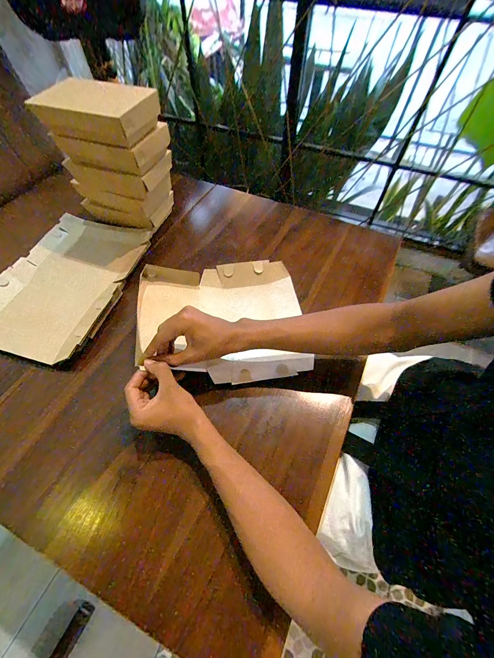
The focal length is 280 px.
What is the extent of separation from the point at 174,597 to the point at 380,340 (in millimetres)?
404

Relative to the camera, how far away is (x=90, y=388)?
463 millimetres

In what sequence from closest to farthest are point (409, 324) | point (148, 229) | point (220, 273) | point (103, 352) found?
point (409, 324) < point (103, 352) < point (220, 273) < point (148, 229)

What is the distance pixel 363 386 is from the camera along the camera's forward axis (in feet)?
1.639

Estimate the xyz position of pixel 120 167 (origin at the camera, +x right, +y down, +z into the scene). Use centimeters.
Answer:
(-23.4, -29.7, 50.9)

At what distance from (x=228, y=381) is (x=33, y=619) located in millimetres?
1132

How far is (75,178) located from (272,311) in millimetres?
499

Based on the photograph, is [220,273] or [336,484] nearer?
[336,484]

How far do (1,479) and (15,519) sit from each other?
0.062 m

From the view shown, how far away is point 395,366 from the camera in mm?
516

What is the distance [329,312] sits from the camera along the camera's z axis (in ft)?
1.298

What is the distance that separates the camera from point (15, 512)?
1.201 ft

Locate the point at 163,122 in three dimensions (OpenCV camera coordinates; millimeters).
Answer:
(-156, -384, 516)

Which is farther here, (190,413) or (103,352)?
(103,352)

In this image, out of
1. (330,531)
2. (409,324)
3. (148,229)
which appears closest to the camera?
(409,324)

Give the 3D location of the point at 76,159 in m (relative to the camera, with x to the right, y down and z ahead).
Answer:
(-0.332, -0.330, 0.539)

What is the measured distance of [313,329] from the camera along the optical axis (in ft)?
1.293

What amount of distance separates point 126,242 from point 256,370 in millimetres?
416

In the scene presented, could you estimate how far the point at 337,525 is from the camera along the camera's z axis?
40.2 centimetres

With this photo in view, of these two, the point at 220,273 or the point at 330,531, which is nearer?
the point at 330,531

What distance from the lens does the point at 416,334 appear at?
361 mm

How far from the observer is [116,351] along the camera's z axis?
1.606 feet

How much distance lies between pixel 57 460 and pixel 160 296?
0.300 meters
